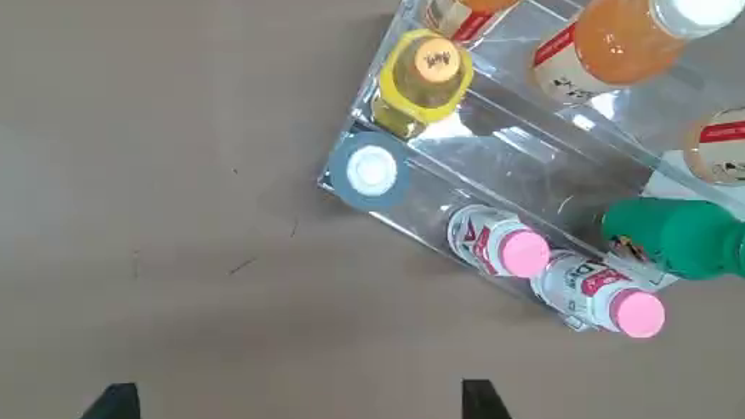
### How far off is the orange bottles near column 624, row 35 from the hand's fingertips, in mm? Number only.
279

